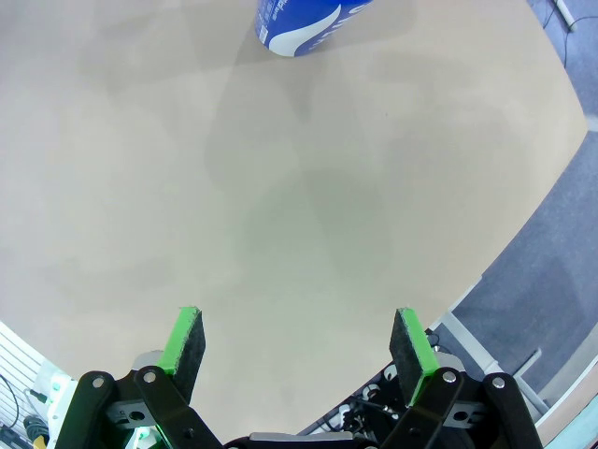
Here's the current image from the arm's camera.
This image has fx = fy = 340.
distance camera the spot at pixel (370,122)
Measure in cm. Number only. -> 24.5
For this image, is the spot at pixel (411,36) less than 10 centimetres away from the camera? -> Nope
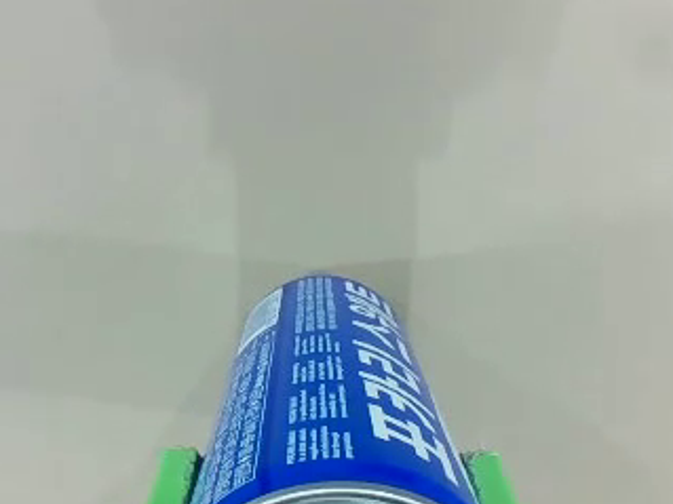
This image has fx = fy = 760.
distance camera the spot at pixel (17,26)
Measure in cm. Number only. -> 21.4
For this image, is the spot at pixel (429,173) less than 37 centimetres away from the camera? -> Yep
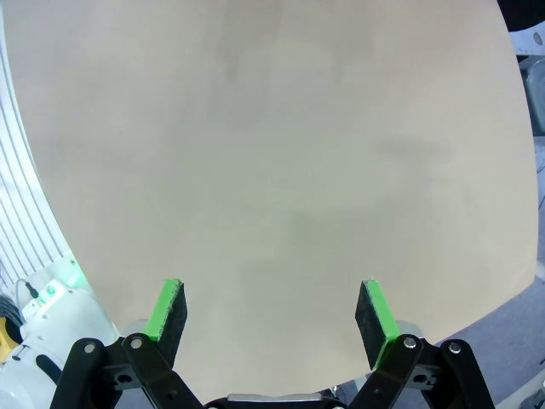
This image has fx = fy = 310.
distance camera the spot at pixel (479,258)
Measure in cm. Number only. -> 34.5
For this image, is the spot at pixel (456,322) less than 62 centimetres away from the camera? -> Yep
